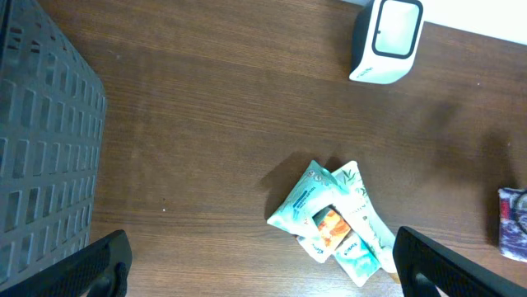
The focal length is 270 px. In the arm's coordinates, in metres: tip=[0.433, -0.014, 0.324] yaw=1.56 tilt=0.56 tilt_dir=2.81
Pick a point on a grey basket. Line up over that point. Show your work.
Grey basket: pixel (52, 90)
Where the gripper would land: (223, 185)
Error right in the picture ≈ -0.152 m
Error up in the picture ≈ 0.091 m
Picture right, in the arm's axes = (cos(yaw), sin(yaw)) = (cos(1.56), sin(1.56)) = (0.011, 1.000)
Picture up, in the arm's axes = (-sin(yaw), cos(yaw)) = (-1.000, 0.011)
Move = error right * picture right + error up * picture up = -0.152 * (0.011, 1.000) + 0.091 * (-1.000, 0.011) = (-0.093, -0.151) m
Target = tip + move = (0.433, -0.014) + (-0.093, -0.151) = (0.340, -0.165) m
Length of the move = sqrt((-0.093)^2 + (-0.151)^2) = 0.177 m
Lined up to begin with (within 0.02 m)? 0.177 >= 0.02, so no
